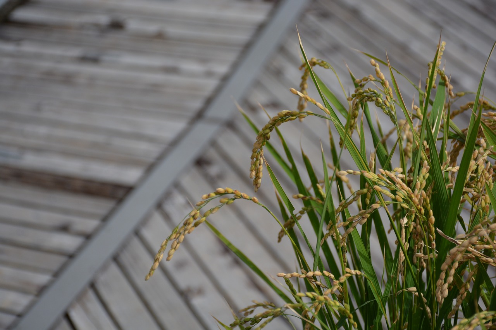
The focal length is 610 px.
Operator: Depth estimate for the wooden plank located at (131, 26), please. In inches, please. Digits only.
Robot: 91.2
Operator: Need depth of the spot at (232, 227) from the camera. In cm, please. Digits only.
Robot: 170.0
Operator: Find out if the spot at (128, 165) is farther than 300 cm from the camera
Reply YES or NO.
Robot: NO
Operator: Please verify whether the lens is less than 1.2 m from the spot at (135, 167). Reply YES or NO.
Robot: NO
